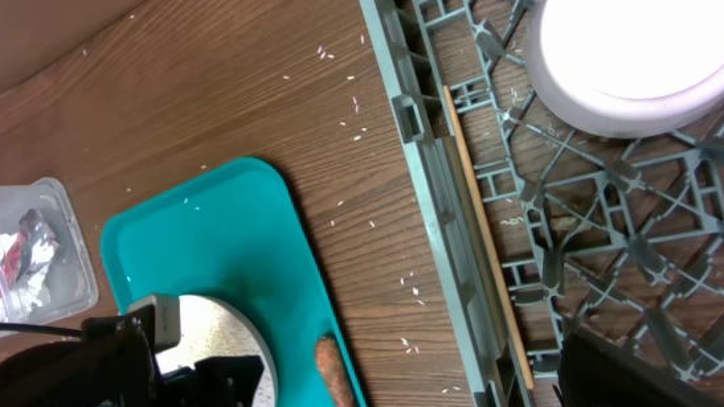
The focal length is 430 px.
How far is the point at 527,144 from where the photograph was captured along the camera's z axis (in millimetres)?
323

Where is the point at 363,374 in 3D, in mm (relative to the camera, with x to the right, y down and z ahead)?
(1, 166, 419)

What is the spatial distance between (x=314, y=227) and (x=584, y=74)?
26.9cm

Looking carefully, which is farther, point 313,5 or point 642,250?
point 313,5

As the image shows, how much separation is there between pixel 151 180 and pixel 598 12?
47.2 centimetres

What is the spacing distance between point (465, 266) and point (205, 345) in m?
0.343

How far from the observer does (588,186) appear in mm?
309

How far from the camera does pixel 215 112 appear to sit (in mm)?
447

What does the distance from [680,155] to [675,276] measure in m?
0.084

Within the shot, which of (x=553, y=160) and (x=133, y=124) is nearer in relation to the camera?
(x=553, y=160)

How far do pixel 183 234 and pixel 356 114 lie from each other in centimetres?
25.5

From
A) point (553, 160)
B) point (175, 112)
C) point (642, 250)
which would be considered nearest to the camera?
point (642, 250)

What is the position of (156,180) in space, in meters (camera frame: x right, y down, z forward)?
(-0.242, -0.027, 0.498)

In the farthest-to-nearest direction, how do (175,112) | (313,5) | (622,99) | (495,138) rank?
1. (175,112)
2. (313,5)
3. (495,138)
4. (622,99)

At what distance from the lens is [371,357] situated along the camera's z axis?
16.23 inches

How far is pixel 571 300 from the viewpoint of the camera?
329 millimetres

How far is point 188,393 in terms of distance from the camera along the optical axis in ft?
1.021

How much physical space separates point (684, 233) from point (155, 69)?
1.684 feet

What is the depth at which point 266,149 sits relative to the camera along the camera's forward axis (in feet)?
1.399

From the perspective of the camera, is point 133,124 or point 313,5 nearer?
point 313,5

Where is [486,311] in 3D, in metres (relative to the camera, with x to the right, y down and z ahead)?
(0.086, 0.075, 0.300)

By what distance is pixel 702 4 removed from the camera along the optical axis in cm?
19.8

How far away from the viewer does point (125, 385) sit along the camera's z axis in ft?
0.280
